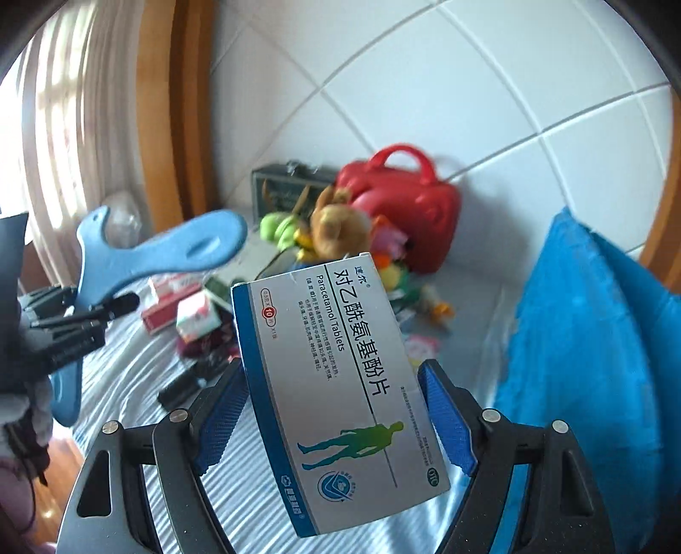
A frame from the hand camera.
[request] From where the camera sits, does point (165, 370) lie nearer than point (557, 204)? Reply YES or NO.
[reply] YES
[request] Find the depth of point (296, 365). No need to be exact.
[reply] 10 cm
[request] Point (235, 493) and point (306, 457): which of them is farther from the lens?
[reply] point (235, 493)
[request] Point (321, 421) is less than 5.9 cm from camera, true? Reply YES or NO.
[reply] NO
